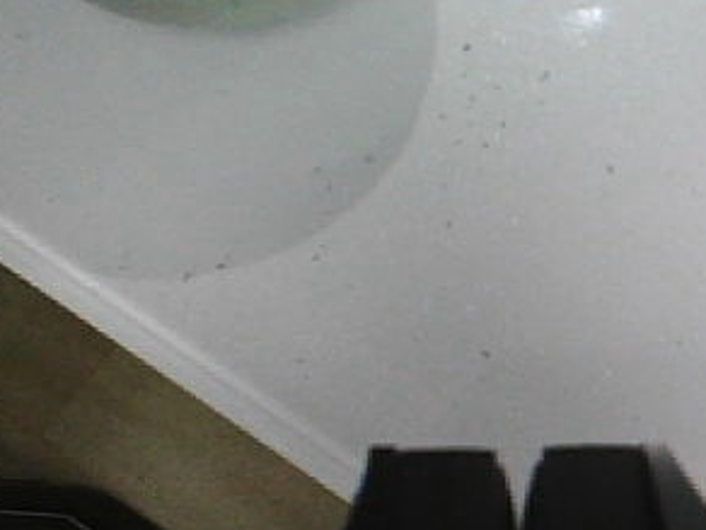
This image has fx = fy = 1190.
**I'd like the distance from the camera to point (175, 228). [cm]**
approx. 32.4 cm

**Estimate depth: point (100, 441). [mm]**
approx. 1090 mm

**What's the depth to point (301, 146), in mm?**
approx. 327 mm

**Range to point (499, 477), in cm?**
approx. 10.6 cm

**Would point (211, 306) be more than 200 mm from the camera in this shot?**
yes

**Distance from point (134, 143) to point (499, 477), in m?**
approx. 0.242 m

